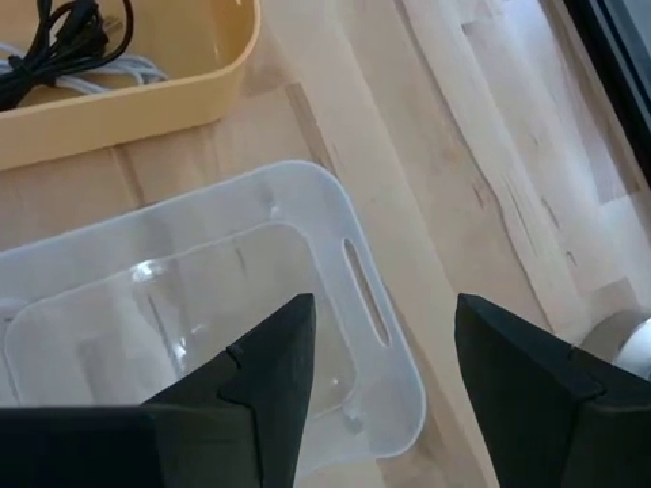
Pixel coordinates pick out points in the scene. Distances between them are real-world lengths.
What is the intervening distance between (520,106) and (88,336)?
12.59 inches

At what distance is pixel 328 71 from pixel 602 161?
215 mm

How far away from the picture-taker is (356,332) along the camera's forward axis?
27.2cm

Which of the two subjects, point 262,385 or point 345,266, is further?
point 345,266

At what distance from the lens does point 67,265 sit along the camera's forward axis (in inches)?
9.91

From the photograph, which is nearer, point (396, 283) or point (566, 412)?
point (566, 412)

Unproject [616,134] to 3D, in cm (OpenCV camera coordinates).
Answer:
(22.5, -8.4, 32.6)

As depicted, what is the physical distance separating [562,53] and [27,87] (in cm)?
35.7

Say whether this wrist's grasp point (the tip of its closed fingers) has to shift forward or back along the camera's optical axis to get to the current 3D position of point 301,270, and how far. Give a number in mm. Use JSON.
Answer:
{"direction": "forward", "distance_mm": 165}

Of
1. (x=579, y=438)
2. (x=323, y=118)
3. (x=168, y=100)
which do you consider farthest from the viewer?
(x=323, y=118)

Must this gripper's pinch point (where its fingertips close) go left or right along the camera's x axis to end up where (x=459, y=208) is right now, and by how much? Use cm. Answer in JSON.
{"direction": "right", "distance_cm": 7.4}

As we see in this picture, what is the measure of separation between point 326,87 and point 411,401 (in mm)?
211

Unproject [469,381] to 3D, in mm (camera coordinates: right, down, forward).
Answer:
(32, 30, 96)

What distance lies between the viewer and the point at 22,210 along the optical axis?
0.835 ft

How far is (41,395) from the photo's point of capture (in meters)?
0.238

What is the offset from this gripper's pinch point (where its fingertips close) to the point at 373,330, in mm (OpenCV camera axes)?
(13, 35, 166)

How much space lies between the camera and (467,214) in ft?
0.976

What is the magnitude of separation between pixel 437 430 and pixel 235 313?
5.65 inches

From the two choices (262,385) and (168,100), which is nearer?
(262,385)

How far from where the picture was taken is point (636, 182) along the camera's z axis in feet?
1.057

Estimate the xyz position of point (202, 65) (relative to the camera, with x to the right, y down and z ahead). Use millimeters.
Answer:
(-77, -112, 282)

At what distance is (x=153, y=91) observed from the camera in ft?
0.652

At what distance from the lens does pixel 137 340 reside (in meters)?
0.251

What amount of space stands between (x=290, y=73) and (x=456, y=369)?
0.221 meters

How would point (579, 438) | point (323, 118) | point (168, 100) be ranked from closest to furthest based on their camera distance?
point (579, 438) → point (168, 100) → point (323, 118)

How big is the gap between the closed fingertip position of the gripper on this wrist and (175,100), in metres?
0.167

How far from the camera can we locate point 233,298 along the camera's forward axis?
26.4 centimetres
